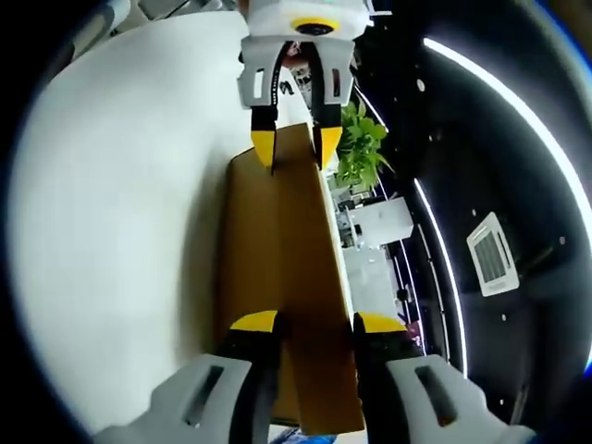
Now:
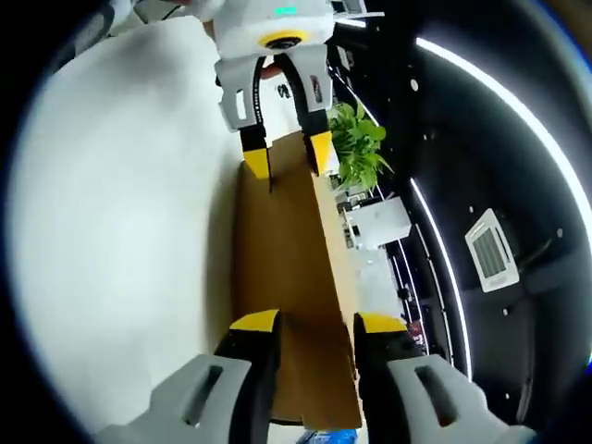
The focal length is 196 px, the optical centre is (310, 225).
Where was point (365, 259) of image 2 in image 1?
[367, 258]
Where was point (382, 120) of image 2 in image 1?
[387, 119]
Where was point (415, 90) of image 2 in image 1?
[422, 90]
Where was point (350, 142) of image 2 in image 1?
[349, 140]
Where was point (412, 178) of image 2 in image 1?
[415, 179]
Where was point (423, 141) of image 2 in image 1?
[428, 142]
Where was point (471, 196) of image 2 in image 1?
[474, 199]
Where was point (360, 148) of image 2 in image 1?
[360, 146]
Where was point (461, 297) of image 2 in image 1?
[460, 300]
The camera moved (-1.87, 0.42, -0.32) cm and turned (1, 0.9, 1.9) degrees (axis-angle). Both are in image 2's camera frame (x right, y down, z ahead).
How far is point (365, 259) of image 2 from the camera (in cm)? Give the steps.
Match in image 1: (367, 258)
Lens distortion: small
Without the rotation = (367, 258) rotated by (-1, -0.9, -1.9) degrees = (365, 260)
Disparity in y = 260 - 259 = 1 px, too small to triangulate
Depth: about 114.8 cm
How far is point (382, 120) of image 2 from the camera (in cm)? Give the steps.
Match in image 1: (387, 119)
Lens distortion: too large to triangulate
Depth: about 409.9 cm
